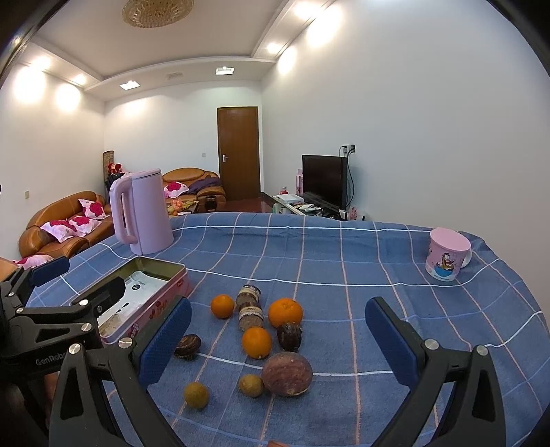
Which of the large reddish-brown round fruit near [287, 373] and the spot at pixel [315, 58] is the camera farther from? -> spot at pixel [315, 58]
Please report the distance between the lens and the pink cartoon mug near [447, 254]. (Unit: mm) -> 314
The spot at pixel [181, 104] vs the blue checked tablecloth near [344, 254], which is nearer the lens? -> blue checked tablecloth near [344, 254]
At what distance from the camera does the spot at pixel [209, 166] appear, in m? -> 4.077
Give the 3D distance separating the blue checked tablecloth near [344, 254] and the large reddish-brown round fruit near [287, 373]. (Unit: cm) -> 33.7
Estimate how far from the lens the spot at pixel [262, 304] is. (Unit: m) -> 0.319
